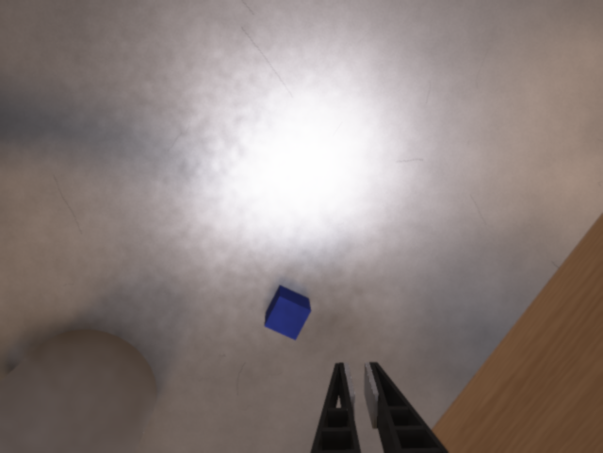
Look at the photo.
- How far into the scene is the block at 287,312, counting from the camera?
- 22.3 cm
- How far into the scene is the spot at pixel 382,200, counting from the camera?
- 23.2 cm
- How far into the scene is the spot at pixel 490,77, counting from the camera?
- 22.2 cm
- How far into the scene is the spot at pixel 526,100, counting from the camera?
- 22.5 cm
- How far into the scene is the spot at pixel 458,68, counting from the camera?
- 22.0 cm
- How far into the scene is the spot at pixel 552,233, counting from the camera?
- 24.0 cm
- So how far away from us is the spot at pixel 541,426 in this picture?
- 125.5 cm
